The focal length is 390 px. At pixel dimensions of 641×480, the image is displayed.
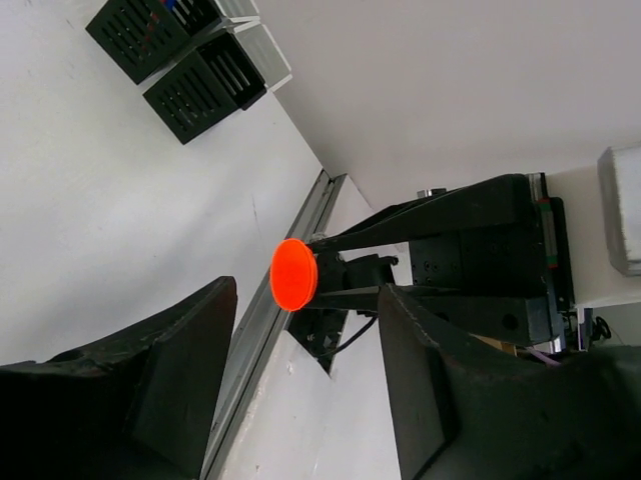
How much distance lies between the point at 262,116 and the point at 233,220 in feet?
0.710

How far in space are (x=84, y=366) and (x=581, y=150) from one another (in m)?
0.782

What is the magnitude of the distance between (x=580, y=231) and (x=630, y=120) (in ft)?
1.990

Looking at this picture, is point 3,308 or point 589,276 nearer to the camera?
point 589,276

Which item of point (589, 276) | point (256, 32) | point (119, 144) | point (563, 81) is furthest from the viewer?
point (563, 81)

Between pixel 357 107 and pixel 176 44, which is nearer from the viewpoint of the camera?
pixel 176 44

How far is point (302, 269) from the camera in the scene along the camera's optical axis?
145 mm

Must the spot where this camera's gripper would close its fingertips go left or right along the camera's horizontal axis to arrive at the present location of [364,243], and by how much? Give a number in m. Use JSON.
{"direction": "right", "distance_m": 0.029}

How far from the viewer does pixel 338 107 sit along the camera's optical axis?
2.415 ft

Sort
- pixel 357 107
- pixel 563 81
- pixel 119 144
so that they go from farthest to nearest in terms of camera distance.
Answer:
pixel 357 107 → pixel 563 81 → pixel 119 144

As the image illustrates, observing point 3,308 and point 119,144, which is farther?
point 119,144

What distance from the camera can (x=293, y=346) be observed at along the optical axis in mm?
561

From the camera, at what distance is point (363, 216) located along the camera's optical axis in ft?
2.730

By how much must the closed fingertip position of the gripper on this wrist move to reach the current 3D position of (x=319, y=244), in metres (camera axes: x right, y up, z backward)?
(0.006, 0.016, -0.060)

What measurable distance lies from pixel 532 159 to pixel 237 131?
51.1 cm

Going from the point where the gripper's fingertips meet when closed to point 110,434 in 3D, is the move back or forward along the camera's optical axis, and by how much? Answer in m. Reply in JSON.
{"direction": "back", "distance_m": 0.083}

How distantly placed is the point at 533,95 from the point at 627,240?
596 millimetres

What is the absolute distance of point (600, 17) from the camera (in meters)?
0.531

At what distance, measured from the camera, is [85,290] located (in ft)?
1.192

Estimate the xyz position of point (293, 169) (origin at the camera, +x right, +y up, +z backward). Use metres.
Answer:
(-0.047, 0.130, -0.691)

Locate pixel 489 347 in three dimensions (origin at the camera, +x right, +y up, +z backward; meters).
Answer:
(0.036, -0.022, -0.084)

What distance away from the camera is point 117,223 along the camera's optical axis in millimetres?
405

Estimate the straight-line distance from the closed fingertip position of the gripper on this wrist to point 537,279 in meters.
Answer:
0.101

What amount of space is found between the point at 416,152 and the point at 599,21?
1.060 ft

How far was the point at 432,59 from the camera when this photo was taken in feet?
2.078

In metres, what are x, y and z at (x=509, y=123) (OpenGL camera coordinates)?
(0.321, 0.205, -0.664)

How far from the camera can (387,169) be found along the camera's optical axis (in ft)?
2.607
